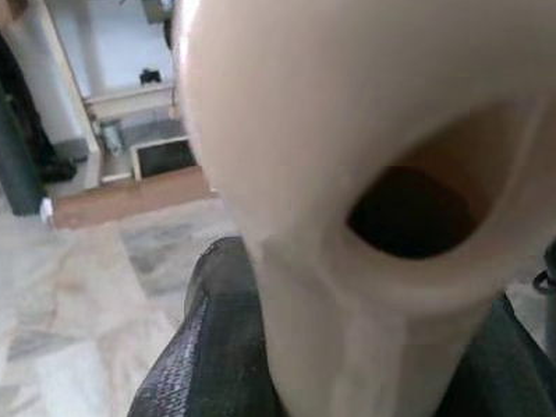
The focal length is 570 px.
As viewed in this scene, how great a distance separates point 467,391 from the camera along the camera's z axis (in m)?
0.06

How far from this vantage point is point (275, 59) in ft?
0.16

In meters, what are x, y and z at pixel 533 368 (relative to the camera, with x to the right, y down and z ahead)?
(0.028, 0.018, 0.061)

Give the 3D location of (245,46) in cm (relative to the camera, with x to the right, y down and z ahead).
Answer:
(-0.3, -1.4, 5.1)

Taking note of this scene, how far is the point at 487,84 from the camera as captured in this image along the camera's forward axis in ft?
0.16

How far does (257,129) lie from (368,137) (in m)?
0.01

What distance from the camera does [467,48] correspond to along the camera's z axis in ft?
0.15

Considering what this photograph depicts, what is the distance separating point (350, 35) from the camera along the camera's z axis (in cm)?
4.7

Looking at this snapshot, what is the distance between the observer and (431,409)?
0.06 meters

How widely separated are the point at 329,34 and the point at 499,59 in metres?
0.01

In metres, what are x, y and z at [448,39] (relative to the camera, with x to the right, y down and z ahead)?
(0.014, -0.014, 0.047)

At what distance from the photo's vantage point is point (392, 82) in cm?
4.7

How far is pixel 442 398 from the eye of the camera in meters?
0.06

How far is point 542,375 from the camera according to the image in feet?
0.20
